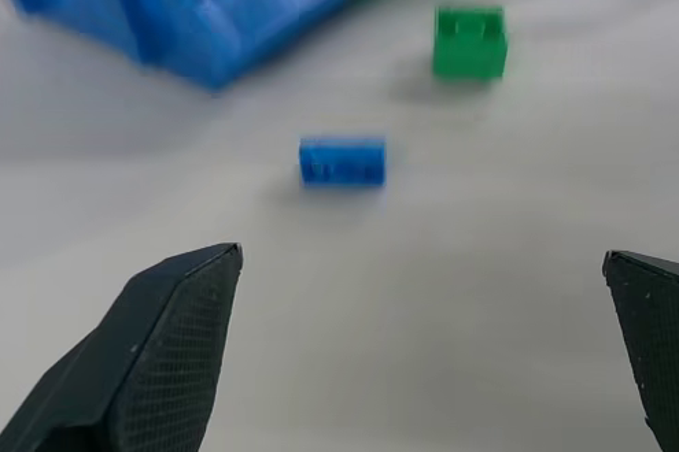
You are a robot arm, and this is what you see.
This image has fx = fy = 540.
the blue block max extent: 3.2 cm
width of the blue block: 1.8 cm
